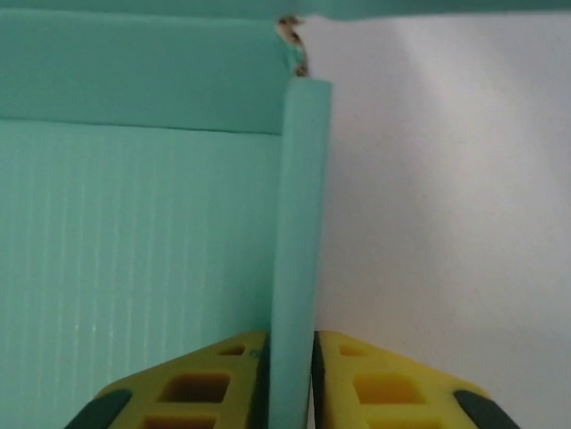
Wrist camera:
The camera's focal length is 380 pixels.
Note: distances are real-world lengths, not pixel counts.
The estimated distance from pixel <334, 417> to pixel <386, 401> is 1.9cm.
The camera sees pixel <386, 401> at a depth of 7.3cm.
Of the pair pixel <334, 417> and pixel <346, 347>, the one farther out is pixel <346, 347>.
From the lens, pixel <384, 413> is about 5.9cm away.
